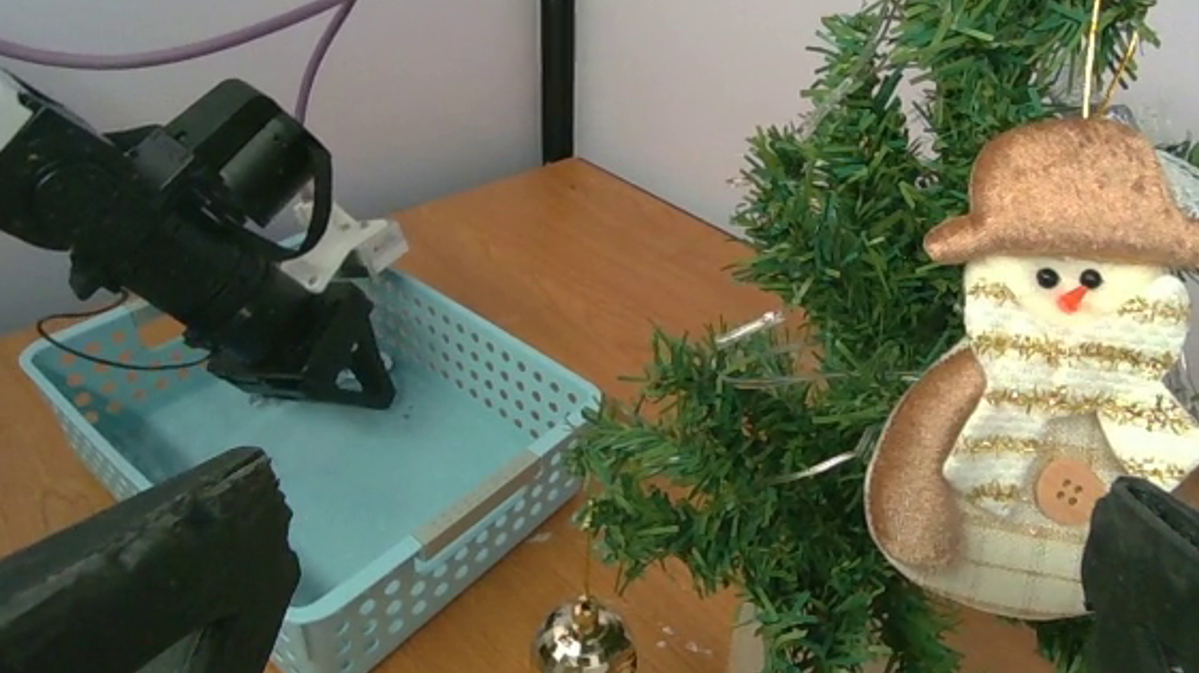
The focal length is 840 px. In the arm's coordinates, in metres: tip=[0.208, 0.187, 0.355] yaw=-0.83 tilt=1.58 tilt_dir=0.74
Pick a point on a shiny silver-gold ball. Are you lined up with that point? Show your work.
Shiny silver-gold ball: at (582, 646)
Spot straight below the gripper: below the image
Offset right in the image ≈ -0.023 m
Offset up in the image ≈ 0.120 m
Image right, in the arm's axes = (cos(yaw), sin(yaw)) = (cos(-0.83), sin(-0.83)) = (0.675, -0.738)
Image up, in the arm's axes = (-sin(yaw), cos(yaw)) = (0.738, 0.675)
Move = offset right × image right + offset up × image up = -0.023 × (0.675, -0.738) + 0.120 × (0.738, 0.675) = (0.073, 0.098) m
Goal = tip + move = (0.208, 0.187) + (0.073, 0.098) = (0.281, 0.285) m
Distance to move = √(0.073² + 0.098²) = 0.122 m
Lined up (within 0.02 m)? 0.122 ≥ 0.02, so no
